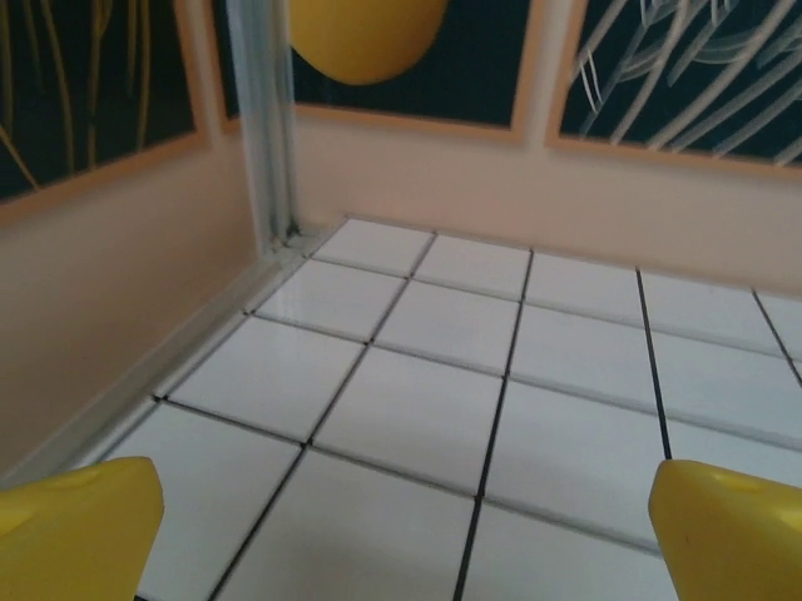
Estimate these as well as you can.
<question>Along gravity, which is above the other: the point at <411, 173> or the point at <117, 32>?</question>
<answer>It's the point at <117, 32>.</answer>
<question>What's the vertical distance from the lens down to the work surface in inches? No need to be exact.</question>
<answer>It's 9 inches up.</answer>
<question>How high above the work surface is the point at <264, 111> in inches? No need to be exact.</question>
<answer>Its height is 4 inches.</answer>
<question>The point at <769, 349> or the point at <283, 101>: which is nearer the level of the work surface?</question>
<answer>The point at <769, 349> is lower.</answer>
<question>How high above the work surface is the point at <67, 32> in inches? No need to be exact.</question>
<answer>Its height is 7 inches.</answer>
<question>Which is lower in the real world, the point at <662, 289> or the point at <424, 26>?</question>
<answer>It's the point at <662, 289>.</answer>
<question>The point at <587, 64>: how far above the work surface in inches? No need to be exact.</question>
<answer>Its height is 7 inches.</answer>
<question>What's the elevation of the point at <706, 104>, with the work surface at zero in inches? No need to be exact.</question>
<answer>Its height is 6 inches.</answer>
